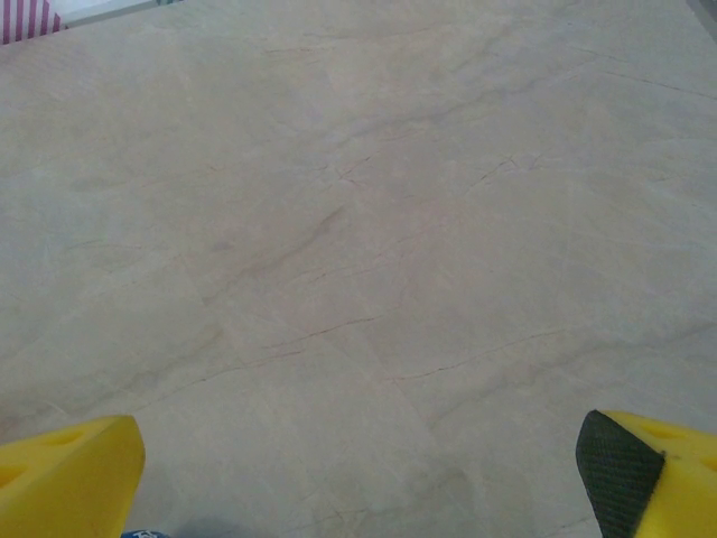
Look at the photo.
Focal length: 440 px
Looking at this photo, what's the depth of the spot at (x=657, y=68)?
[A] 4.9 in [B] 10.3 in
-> B
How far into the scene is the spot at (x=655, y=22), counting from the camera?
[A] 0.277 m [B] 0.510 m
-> A
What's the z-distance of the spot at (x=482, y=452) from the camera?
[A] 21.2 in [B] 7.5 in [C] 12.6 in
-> B
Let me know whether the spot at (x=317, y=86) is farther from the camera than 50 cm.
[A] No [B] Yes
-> A
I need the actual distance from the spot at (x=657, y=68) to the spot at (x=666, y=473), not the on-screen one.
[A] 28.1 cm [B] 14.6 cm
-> A
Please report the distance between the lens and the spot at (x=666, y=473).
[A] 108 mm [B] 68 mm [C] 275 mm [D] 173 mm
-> B
